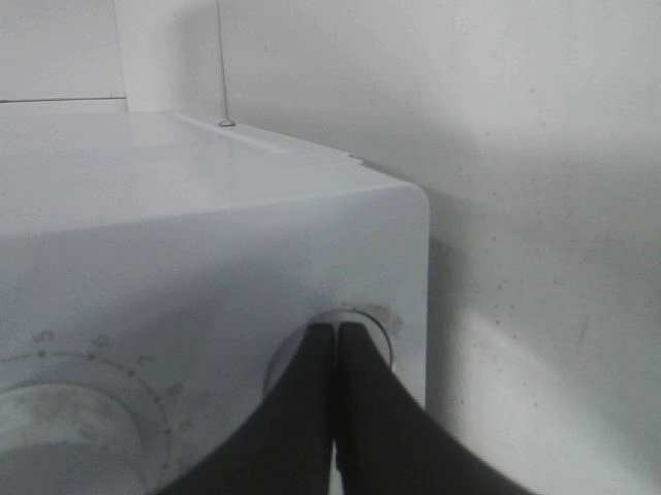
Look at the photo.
[request] Is the round button @ (x=380, y=322) more than 0.3 metres from where the picture was taken?
[reply] no
[request] Is the spot at (x=349, y=401) more than 0.04 metres from where the picture was taken?
[reply] yes
[request] Is the spot at (x=425, y=109) more than 0.088 metres from where the picture was taken?
[reply] yes
[request] Is the dial @ (x=62, y=434) more than 0.2 metres from where the picture was taken?
[reply] no
[request] Is the spot at (x=293, y=408) more than 0.04 metres from where the picture was taken?
[reply] yes
